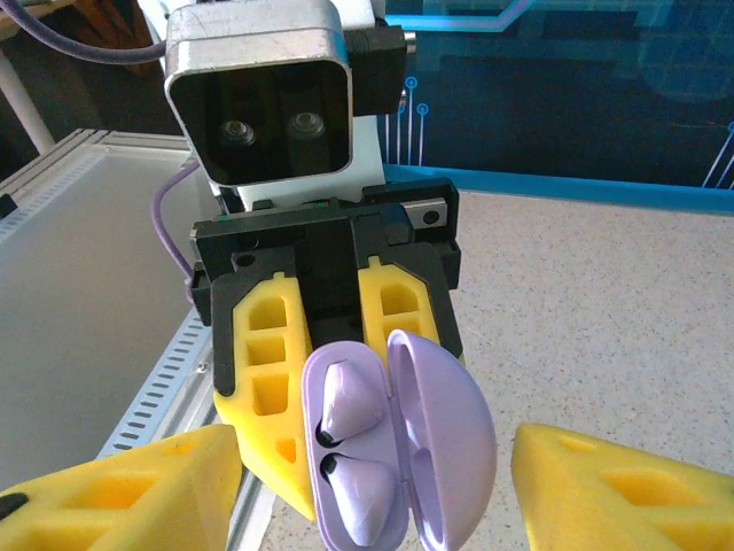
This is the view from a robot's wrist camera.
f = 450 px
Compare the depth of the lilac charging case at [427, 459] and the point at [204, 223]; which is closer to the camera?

The lilac charging case at [427, 459]

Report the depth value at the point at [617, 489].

Around 7.0 cm

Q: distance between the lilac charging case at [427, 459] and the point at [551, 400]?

Around 37.4 cm

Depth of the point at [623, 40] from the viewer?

Around 56.9 cm

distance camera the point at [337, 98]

Around 10.5 cm

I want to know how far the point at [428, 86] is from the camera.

Around 66.0 cm

